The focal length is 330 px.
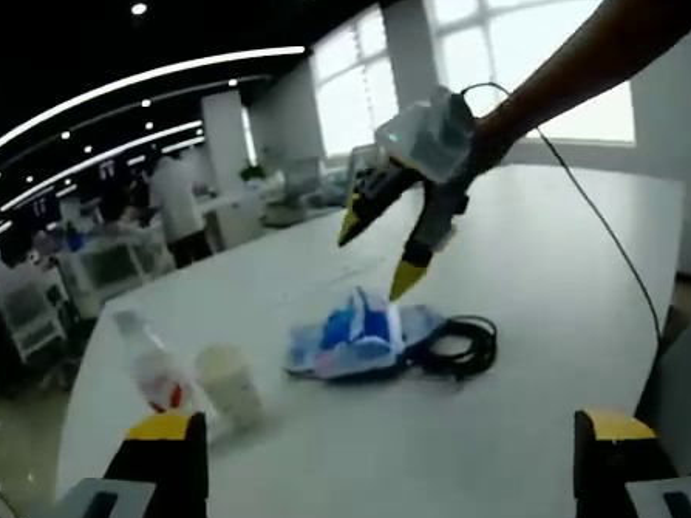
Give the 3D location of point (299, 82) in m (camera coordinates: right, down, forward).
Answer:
(-0.806, -2.783, 4.631)

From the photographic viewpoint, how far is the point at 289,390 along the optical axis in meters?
0.381

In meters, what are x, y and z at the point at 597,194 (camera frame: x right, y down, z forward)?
(0.961, -0.274, 0.976)

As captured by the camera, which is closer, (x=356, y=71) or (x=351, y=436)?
(x=351, y=436)

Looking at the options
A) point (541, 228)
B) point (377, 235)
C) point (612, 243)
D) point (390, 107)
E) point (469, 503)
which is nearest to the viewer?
point (469, 503)

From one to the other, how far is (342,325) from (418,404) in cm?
13.8

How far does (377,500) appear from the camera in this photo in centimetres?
21.8

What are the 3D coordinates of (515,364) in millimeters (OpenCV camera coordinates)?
(196, 122, 329)

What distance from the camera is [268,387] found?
393 mm

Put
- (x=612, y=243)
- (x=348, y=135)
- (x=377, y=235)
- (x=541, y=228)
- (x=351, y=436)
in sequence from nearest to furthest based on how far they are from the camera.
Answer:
(x=351, y=436)
(x=612, y=243)
(x=541, y=228)
(x=377, y=235)
(x=348, y=135)

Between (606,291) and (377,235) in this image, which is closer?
(606,291)

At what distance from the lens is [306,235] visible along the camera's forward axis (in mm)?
1099

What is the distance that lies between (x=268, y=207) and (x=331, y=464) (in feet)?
10.522

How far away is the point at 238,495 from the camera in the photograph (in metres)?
0.240

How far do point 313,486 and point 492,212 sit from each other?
924 mm

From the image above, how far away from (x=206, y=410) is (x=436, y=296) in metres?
0.398

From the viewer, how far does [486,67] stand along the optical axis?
221.8 cm

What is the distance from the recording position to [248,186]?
3556 mm

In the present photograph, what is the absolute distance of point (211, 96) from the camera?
16.134 ft

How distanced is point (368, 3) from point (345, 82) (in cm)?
110.5

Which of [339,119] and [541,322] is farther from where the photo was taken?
[339,119]

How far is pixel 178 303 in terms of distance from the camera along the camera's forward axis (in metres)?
0.759

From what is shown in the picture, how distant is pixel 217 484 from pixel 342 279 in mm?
482
